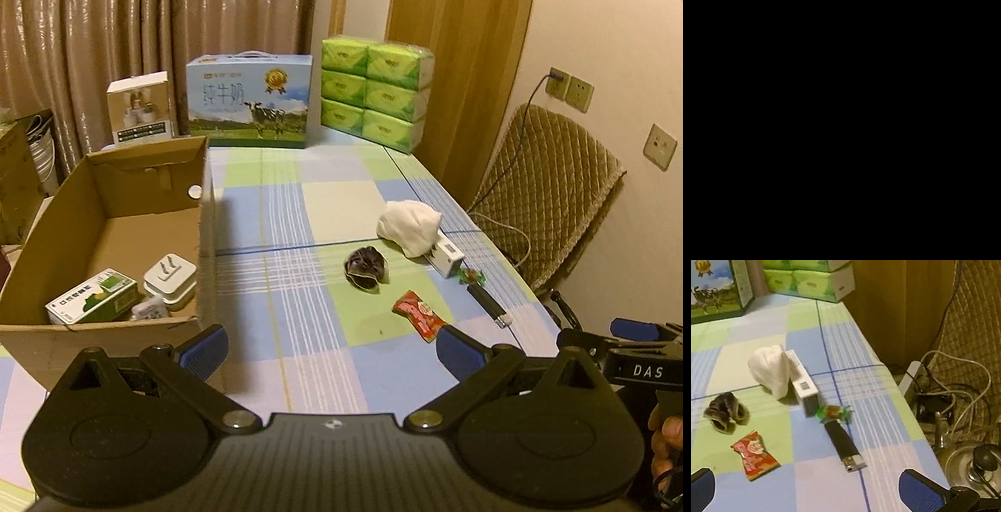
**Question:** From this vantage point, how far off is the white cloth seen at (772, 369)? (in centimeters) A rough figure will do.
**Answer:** roughly 38 cm

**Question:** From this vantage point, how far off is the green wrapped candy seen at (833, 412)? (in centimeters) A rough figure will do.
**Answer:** roughly 38 cm

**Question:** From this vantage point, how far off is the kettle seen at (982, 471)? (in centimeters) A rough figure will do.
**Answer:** roughly 44 cm

